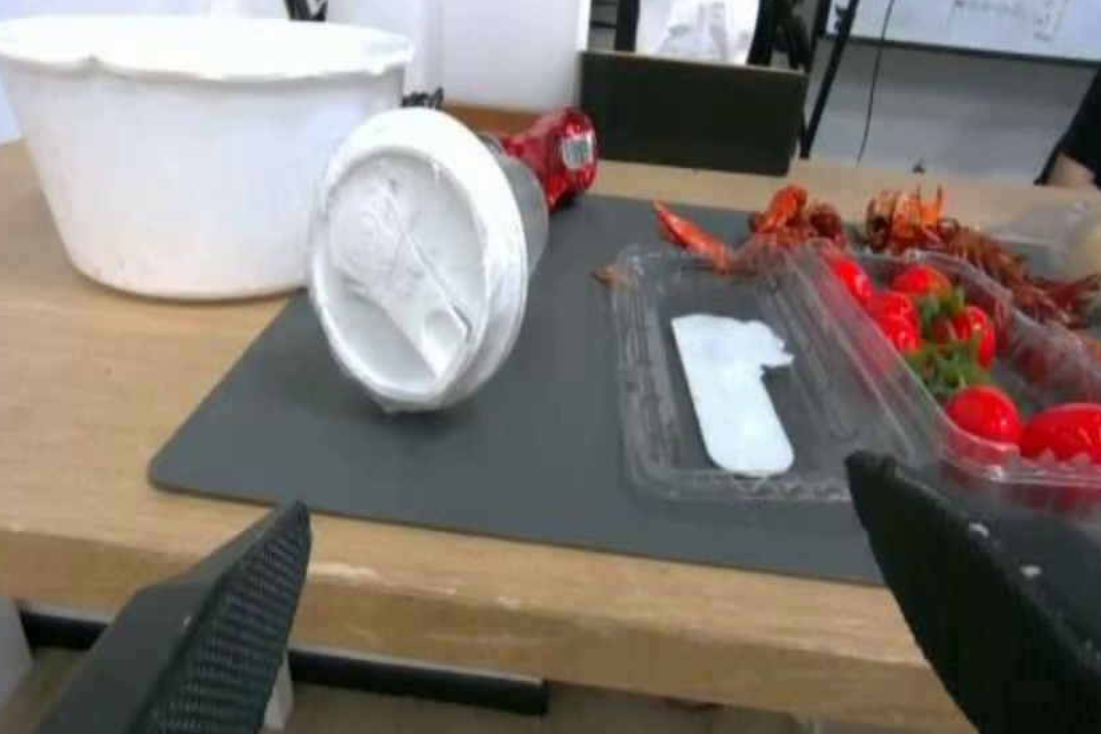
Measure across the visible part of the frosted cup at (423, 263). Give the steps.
Real size ≈ 8.5 cm
Edges: (310, 231), (528, 294)
Apparent size = sqrt((528 - 310)^2 + (294 - 231)^2) = 227 px
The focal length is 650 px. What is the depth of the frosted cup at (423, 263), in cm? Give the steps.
Distance from the camera = focal length * real size / apparent size = 650 * 8.5 / 227 = 24.3 cm
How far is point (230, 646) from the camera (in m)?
0.089
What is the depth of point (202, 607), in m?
0.084
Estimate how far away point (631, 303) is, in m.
0.359
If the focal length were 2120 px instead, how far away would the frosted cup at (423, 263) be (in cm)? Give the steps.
Distance from the camera = focal length * real size / apparent size = 2120 * 8.5 / 227 = 79.4 cm
